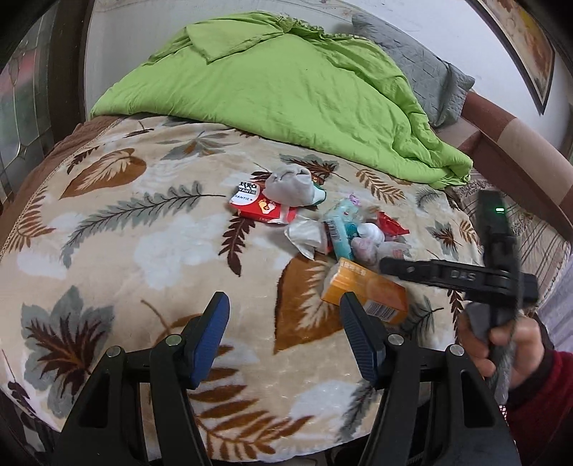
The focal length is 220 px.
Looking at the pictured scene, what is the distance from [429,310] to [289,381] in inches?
8.76

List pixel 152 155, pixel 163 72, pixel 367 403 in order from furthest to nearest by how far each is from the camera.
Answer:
pixel 163 72 > pixel 152 155 > pixel 367 403

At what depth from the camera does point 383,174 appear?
1.812ft

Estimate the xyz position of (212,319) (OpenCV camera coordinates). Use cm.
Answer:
(-3.3, 3.7, 9.3)

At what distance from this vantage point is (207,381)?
5.61 inches

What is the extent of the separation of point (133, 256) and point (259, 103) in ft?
1.447

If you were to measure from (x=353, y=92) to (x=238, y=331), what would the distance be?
2.286ft

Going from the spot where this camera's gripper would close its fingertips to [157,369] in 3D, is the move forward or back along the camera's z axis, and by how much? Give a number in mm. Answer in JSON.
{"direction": "back", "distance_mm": 74}

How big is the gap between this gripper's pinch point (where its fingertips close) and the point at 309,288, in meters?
0.109

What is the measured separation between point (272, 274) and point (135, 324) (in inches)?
5.85

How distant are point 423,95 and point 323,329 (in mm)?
1012

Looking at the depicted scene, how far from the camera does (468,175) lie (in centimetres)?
58.2

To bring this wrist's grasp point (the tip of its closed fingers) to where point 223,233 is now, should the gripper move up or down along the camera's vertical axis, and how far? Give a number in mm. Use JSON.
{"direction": "up", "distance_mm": 42}

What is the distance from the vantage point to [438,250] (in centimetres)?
37.4

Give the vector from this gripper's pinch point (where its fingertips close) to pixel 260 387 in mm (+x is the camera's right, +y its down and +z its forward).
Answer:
(-20, 88, 21)

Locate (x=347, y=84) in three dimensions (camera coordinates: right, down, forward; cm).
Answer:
(19.3, -48.4, 54.6)

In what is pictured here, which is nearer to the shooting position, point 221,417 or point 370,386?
point 221,417

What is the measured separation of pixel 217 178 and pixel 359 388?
326 millimetres

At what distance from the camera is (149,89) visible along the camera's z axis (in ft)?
1.181

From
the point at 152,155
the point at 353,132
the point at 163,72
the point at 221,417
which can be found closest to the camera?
the point at 221,417

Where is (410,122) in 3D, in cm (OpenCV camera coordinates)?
(44.7, -41.6, 61.8)

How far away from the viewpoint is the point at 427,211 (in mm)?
494

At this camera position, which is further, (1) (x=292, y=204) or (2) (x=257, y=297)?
(1) (x=292, y=204)

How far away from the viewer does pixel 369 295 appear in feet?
0.713

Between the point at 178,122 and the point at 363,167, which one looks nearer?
the point at 178,122

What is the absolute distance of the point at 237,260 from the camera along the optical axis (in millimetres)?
232

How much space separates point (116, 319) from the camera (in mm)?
146
